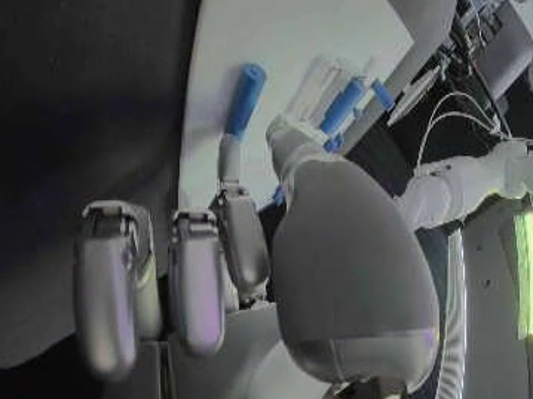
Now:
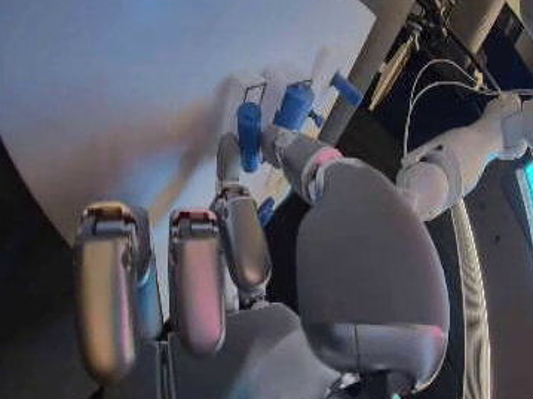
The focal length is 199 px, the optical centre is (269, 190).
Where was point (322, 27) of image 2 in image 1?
[378, 40]
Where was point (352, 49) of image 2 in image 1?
[391, 62]
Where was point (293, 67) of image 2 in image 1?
[352, 63]
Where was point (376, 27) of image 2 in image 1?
[413, 48]
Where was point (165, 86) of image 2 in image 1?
[290, 44]
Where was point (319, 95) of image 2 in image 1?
[363, 92]
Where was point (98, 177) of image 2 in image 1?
[228, 86]
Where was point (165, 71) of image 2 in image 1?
[294, 34]
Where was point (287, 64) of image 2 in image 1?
[350, 59]
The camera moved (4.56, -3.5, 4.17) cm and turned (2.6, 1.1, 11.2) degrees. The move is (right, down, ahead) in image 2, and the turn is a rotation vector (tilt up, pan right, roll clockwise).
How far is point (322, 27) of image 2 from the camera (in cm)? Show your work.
In image 1: (378, 40)
Lens distortion: too large to triangulate
Depth by eye: about 15.3 cm
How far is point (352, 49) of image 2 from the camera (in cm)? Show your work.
In image 1: (391, 62)
Lens distortion: too large to triangulate
Depth by eye: about 24.0 cm
